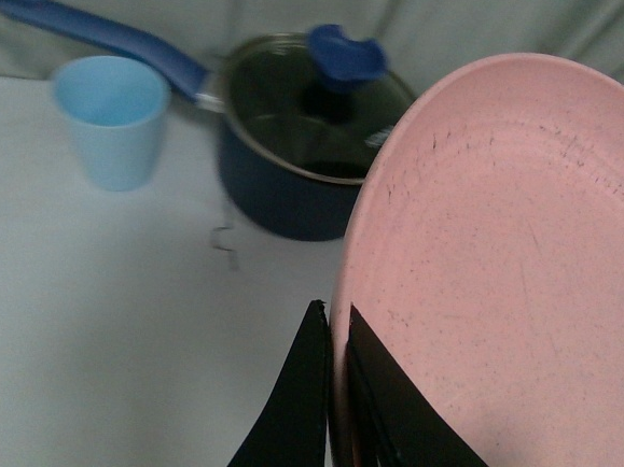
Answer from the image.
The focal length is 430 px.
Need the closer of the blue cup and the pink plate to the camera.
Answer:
Depth-wise, of the blue cup and the pink plate, the nearer is the pink plate.
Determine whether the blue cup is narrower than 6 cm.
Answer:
No
